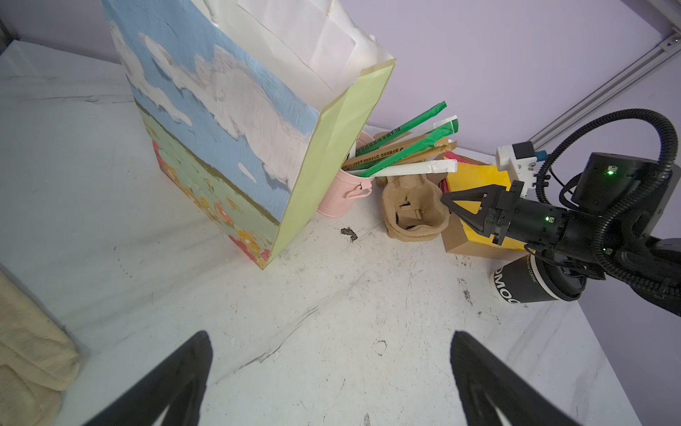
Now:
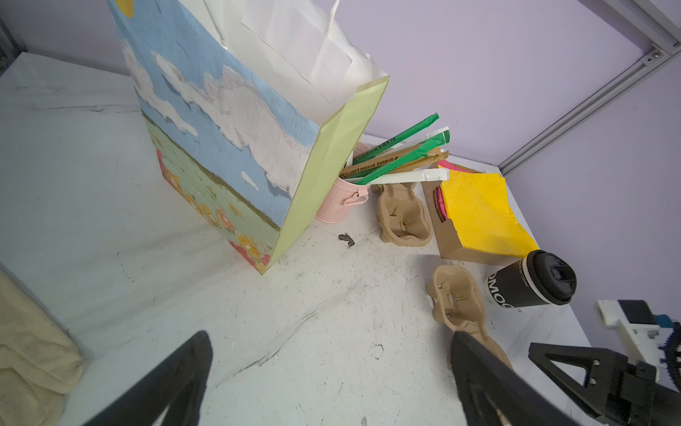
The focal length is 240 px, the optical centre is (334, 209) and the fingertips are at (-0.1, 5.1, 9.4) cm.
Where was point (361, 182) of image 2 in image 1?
[364, 174]
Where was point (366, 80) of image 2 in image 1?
[371, 63]
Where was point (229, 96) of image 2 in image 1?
[222, 80]
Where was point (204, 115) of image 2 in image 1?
[197, 102]
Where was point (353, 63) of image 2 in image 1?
[356, 45]
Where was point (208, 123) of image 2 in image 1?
[202, 111]
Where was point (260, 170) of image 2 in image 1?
[257, 161]
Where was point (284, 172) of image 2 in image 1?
[283, 163]
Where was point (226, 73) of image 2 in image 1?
[218, 54]
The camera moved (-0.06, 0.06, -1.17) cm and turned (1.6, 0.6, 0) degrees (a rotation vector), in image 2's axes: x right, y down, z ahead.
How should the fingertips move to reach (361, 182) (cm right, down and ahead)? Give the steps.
Match in image 1: (364, 174)
Lens distortion: small
Corrected for the turn = (364, 174) rotated by (-1.6, -0.6, 0) degrees = (361, 181)
Disparity in y = 181 - 182 = -1 px, too small to triangulate
Estimated depth ≈ 34.6 cm
Right of the camera ≈ 3.9 cm
Down from the camera ≈ -3.7 cm
From the fingertips = (right, down, depth) - fingertips = (3.9, -3.7, 34.6) - (-0.1, 5.1, 9.4) = (4.0, -8.8, 25.2) cm
Would the fingertips close on that exact spot? no
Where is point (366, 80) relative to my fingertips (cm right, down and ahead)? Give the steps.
Match in image 1: (371, 63)
Lens distortion: small
Corrected for the turn = (371, 63) rotated by (-1.6, -0.6, 0) degrees = (368, 72)
Disparity in y = 72 - 80 = -8 px, too small to triangulate
Estimated depth ≈ 22.1 cm
Right of the camera ≈ 3.0 cm
Down from the camera ≈ -11.2 cm
From the fingertips = (right, down, depth) - fingertips = (3.0, -11.2, 22.1) - (-0.1, 5.1, 9.4) = (3.1, -16.3, 12.7) cm
Would the fingertips close on that exact spot? no
